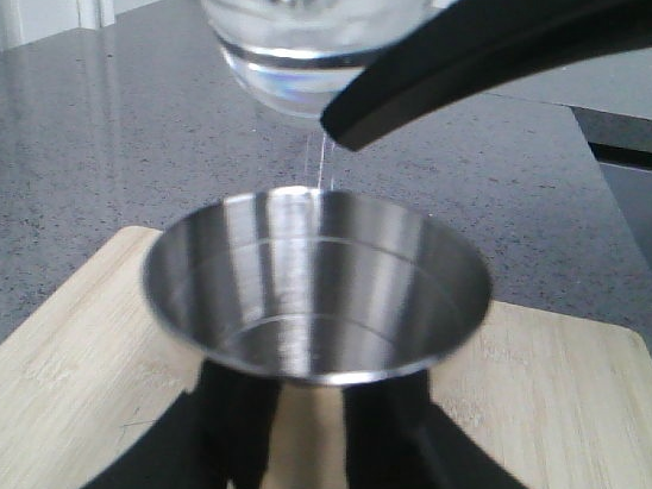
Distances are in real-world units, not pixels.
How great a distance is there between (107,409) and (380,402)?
0.178m

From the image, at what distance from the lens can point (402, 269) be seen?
0.102 meters

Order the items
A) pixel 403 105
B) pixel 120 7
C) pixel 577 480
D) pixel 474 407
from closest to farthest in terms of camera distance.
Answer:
pixel 403 105 < pixel 577 480 < pixel 474 407 < pixel 120 7

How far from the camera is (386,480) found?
95mm

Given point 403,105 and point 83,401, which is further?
point 83,401

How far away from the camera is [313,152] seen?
503 millimetres

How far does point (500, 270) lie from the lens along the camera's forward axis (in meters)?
0.375

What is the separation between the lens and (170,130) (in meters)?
0.508

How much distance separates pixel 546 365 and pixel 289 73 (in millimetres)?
204

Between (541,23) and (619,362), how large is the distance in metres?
0.233

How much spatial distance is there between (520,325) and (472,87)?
0.665ft

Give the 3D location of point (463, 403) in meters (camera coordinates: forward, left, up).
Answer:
(0.246, -0.056, -0.066)

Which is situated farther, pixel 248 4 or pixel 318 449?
pixel 248 4

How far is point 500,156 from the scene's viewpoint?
1.799 ft

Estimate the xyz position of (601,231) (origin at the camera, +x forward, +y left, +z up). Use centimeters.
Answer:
(44.1, -20.1, 1.0)

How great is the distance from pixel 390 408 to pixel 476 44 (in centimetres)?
6.2

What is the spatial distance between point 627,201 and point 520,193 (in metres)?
0.347

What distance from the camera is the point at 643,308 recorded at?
0.357 m

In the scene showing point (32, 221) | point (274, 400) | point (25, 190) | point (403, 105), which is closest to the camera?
point (274, 400)

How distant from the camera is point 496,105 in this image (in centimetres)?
69.0

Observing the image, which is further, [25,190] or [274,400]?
[25,190]

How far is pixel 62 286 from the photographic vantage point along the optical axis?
0.278m

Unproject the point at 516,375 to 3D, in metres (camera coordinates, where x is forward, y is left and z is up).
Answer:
(0.266, -0.084, -0.058)
